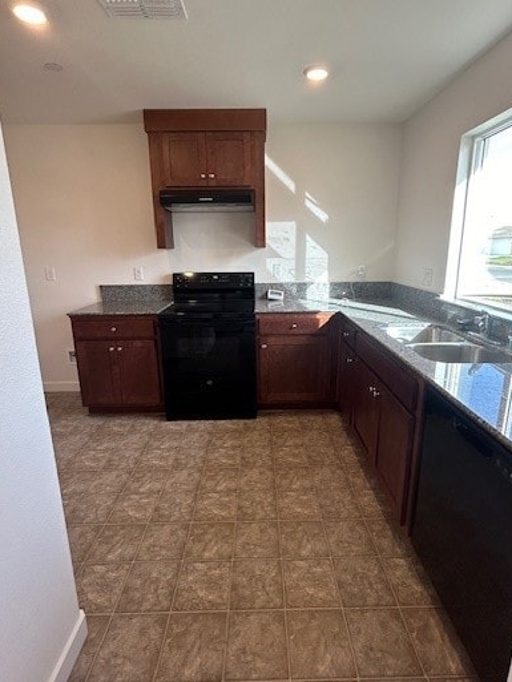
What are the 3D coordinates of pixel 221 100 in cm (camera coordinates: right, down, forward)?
(-26, -182, 255)

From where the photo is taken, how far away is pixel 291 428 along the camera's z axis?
276cm

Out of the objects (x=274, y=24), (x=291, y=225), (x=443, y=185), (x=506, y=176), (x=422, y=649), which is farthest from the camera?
(x=291, y=225)

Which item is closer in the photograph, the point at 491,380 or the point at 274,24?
the point at 491,380

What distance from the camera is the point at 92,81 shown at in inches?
89.1

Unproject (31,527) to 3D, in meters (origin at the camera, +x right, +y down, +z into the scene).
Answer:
(-0.65, 0.54, 1.04)

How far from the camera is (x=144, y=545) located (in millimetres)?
1744

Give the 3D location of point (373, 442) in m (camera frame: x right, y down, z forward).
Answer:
(0.70, 0.59, 2.07)

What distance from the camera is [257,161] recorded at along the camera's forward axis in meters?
2.78

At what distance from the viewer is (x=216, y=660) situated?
1.26 metres

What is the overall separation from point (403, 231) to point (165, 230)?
212 cm

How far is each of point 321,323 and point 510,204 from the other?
1.43 m

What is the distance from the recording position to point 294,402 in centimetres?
297

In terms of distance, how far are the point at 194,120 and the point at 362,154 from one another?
58.6 inches

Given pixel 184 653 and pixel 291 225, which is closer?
pixel 184 653

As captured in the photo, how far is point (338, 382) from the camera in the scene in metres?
2.88

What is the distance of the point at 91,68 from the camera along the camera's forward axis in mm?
2097

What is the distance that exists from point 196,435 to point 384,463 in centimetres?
142

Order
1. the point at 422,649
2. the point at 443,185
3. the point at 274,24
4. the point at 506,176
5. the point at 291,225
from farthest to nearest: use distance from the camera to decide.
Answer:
the point at 291,225, the point at 443,185, the point at 506,176, the point at 274,24, the point at 422,649

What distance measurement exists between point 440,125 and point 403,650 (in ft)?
9.88

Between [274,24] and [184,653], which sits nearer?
[184,653]

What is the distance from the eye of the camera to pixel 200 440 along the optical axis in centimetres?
264

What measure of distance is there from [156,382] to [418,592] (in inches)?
88.2
